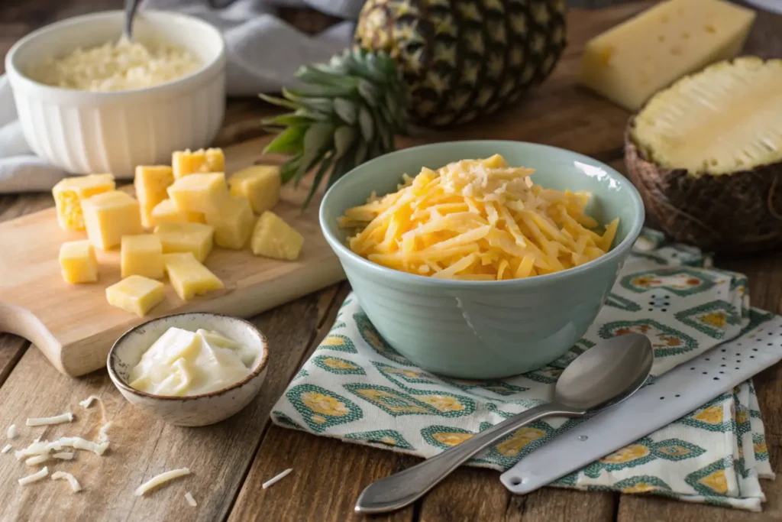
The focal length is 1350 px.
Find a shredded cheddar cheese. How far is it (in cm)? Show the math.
Position in the image: (478, 225)
Endpoints: (339, 222), (616, 227)
Size in pixels = √((616 − 339)² + (227 − 222)²) = 277 px
True size ≈ 14.5 cm
Depth = focal length × true size / size in pixels = 1350 × 14.5 / 277 = 70.7 cm
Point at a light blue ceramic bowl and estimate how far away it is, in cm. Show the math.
Position in the image: (482, 305)
Endpoints: (353, 284), (627, 254)
Size in pixels = √((627 − 353)² + (284 − 254)²) = 276 px
True size ≈ 14.4 cm
Depth = focal length × true size / size in pixels = 1350 × 14.4 / 276 = 70.4 cm
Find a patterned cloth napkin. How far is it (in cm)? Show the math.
Position in the image: (463, 406)
Endpoints: (275, 406), (748, 383)
Size in pixels = √((748 − 275)² + (406 − 383)²) = 474 px
True size ≈ 24.6 cm
Depth = focal length × true size / size in pixels = 1350 × 24.6 / 474 = 70.1 cm
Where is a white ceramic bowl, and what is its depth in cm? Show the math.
Position in the image: (120, 111)
Endpoints: (17, 108), (224, 85)
Size in pixels = √((224 − 17)² + (108 − 85)²) = 208 px
True size ≈ 14.6 cm
Depth = focal length × true size / size in pixels = 1350 × 14.6 / 208 = 94.8 cm
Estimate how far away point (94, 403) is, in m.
0.727
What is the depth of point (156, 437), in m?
0.695
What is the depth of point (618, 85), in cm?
106.0
